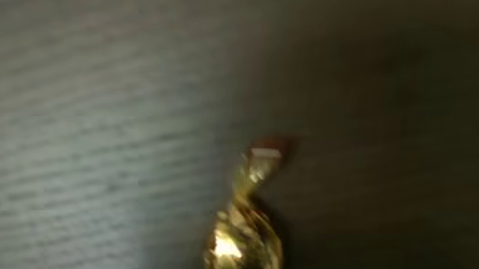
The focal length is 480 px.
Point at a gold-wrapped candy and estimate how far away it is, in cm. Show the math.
Pixel: (243, 256)
Edge pixels: (206, 249), (282, 251)
Apparent size = √((282 − 206)² + (251 − 249)²) = 76 px
Actual size ≈ 2.1 cm
Distance = focal length × actual size / apparent size = 480 × 2.1 / 76 = 13.3 cm
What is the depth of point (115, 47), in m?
0.131
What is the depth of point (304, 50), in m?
0.131
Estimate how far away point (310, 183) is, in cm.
13.5
